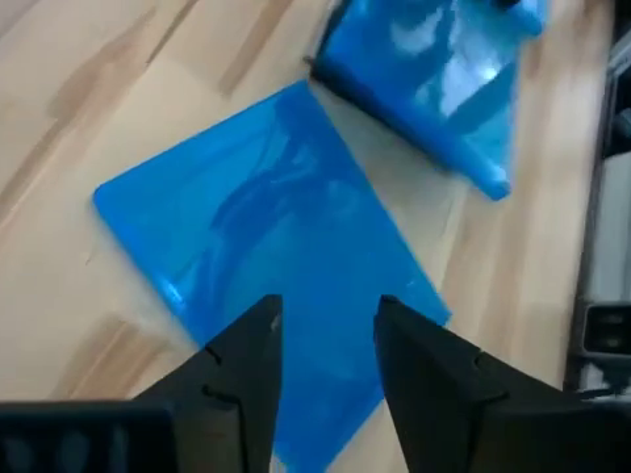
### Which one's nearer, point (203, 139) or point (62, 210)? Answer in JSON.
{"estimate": "point (62, 210)"}

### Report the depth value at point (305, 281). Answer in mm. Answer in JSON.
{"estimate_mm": 231}

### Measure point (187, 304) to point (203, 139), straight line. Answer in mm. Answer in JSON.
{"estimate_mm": 84}

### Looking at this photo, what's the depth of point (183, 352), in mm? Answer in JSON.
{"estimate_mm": 193}

